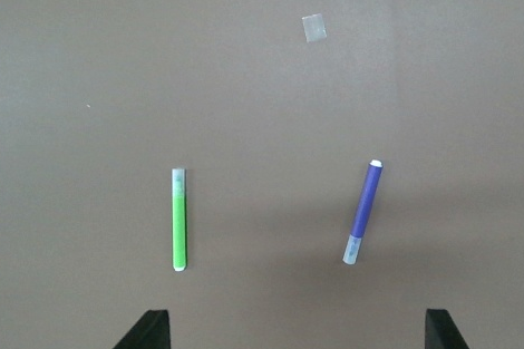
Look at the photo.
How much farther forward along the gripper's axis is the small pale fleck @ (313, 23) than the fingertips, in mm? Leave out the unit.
365

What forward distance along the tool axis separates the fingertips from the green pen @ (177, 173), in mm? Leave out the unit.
378

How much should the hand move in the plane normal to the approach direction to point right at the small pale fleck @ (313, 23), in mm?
4 to the left and 188 up

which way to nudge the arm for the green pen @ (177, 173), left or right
left

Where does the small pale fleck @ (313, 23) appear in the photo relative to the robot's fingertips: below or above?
above

